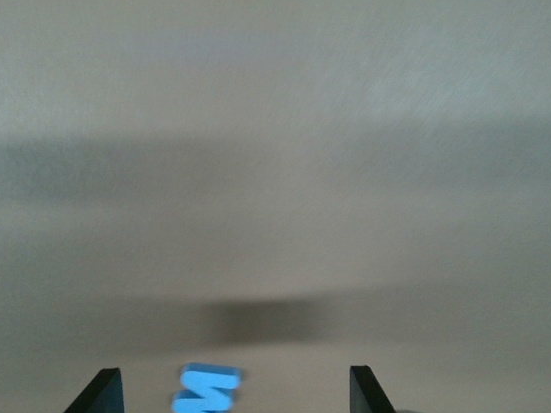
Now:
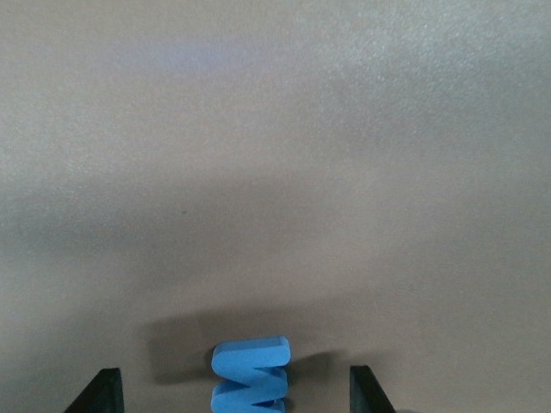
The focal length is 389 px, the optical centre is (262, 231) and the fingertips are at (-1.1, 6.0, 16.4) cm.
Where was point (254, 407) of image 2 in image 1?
[203, 412]
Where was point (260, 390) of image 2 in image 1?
[210, 402]
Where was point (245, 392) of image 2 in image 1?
[199, 401]
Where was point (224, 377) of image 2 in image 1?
[187, 388]
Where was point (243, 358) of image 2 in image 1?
[204, 378]
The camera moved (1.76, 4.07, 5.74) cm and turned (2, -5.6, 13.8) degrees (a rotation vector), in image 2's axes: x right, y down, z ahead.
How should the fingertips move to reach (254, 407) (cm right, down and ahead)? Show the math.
In image 1: (203, 412)
Lens distortion: small
With the camera's turn undone = (203, 412) rotated by (-2, 5.6, -13.8) degrees = (287, 432)
Parallax in x = 287 - 254 = 33 px
Pixels from centre = 287 - 262 = 25 px
Depth = (focal length * move right - pixels from centre * move ahead) / parallax = (389 * 1.76 - 25 * 5.74) / 33 = (684.64 - 143.5) / 33 = 541.14 / 33 = 16.4 cm
Right of the camera = (x - centre x) * depth / focal length = (254 - 262) * 16.4 / 389 = -0.3 cm
Down from the camera = (y - centre y) * depth / focal length = (407 - 231) * 16.4 / 389 = 7.4 cm
Offset = (right, down, depth) - fingertips = (-0.3, 7.4, 16.4) - (-1.1, 6.0, 16.4) = (0.8, 1.4, 0.0) cm
Is that point where the fingertips would close? maybe
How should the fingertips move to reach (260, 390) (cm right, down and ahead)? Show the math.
In image 1: (210, 402)
Lens distortion: small
With the camera's turn undone = (210, 402) rotated by (-2, 5.6, -13.8) degrees = (292, 421)
Parallax in x = 292 - 260 = 32 px
Pixels from centre = 292 - 262 = 30 px
Depth = (focal length * move right - pixels from centre * move ahead) / parallax = (389 * 1.76 - 30 * 5.74) / 32 = (684.64 - 172.2) / 32 = 512.44 / 32 = 16.0 cm
Right of the camera = (x - centre x) * depth / focal length = (260 - 262) * 16.0 / 389 = -0.1 cm
Down from the camera = (y - centre y) * depth / focal length = (390 - 231) * 16.0 / 389 = 6.5 cm
Offset = (right, down, depth) - fingertips = (-0.1, 6.5, 16.0) - (-1.1, 6.0, 16.4) = (1.0, 0.5, -0.4) cm
Is that point where the fingertips would close? yes
